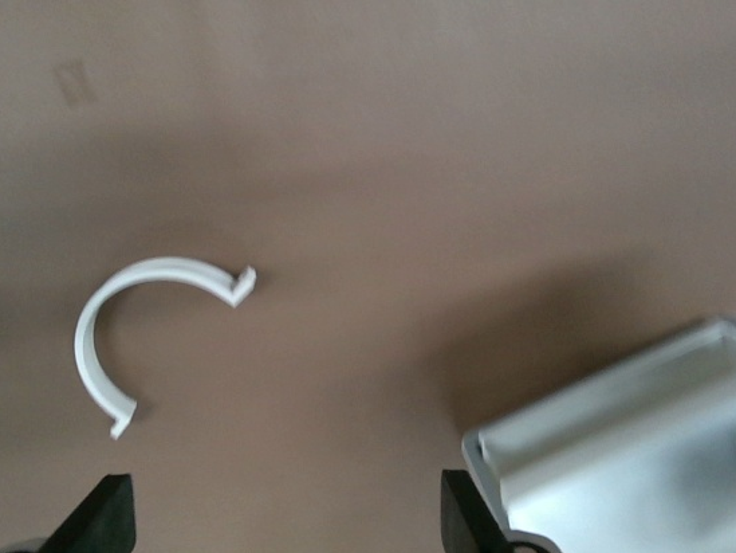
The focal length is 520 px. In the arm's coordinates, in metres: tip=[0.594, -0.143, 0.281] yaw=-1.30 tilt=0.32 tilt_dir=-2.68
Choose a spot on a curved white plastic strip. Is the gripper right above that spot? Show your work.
Curved white plastic strip: pixel (231, 289)
Spot straight below the gripper: (287, 225)
Offset right in the picture ≈ -0.048 m
Offset up in the picture ≈ -0.047 m
Picture right, in the arm's axes = (cos(yaw), sin(yaw)) = (cos(-1.30), sin(-1.30)) = (0.267, -0.964)
Picture up, in the arm's axes = (-sin(yaw), cos(yaw)) = (0.964, 0.267)
Move = offset right × picture right + offset up × picture up = -0.048 × (0.267, -0.964) + (-0.047) × (0.964, 0.267) = (-0.058, 0.034) m
New position = tip + move = (0.594, -0.143) + (-0.058, 0.034) = (0.536, -0.109) m
Length of the move = √((-0.058)² + 0.034²) = 0.067 m
Lined up (within 0.02 m)? 0.067 ≥ 0.02, so no
